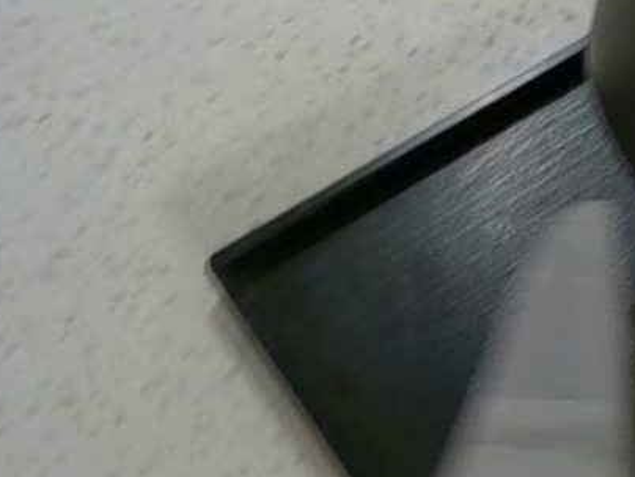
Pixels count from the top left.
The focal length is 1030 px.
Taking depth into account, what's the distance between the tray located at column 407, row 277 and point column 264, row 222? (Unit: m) 0.046 meters
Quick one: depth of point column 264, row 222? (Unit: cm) 31.7 centimeters
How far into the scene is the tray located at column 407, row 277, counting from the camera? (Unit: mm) 303 millimeters
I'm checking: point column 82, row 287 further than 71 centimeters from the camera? Nope
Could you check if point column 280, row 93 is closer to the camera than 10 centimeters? Nope
